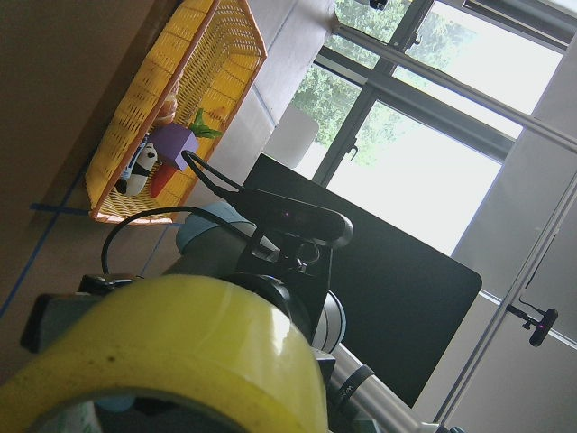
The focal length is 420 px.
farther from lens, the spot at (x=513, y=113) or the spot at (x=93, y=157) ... the spot at (x=513, y=113)
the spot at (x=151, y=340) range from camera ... 15 cm
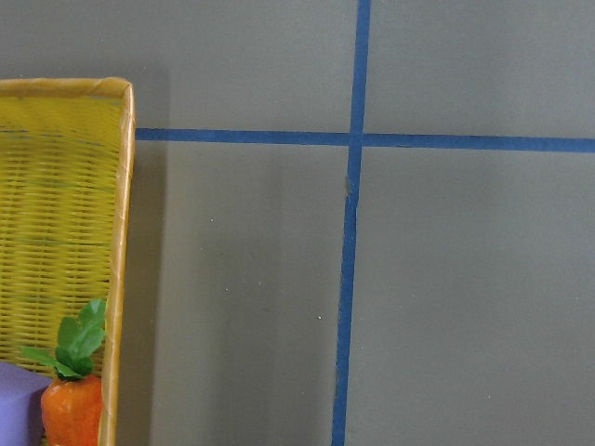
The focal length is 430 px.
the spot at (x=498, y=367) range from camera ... 32 cm
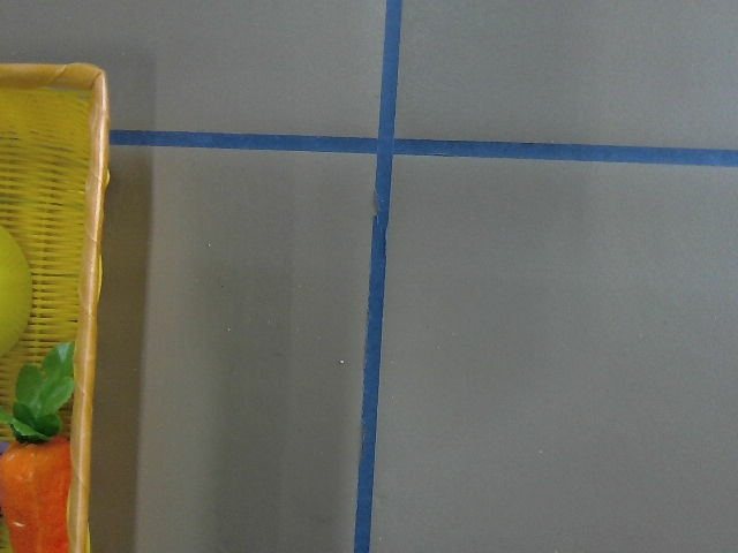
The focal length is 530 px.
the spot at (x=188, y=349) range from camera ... 35 cm
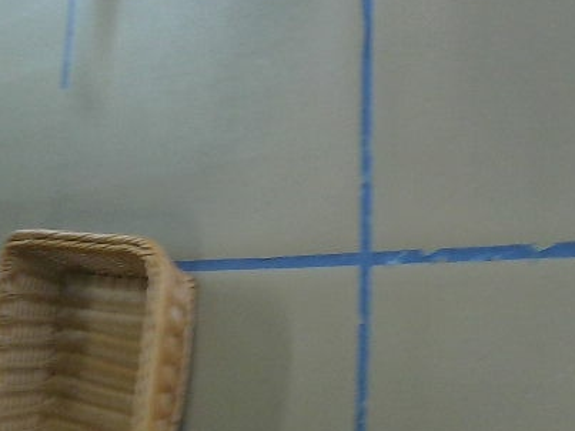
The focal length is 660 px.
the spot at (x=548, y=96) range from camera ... 42 cm
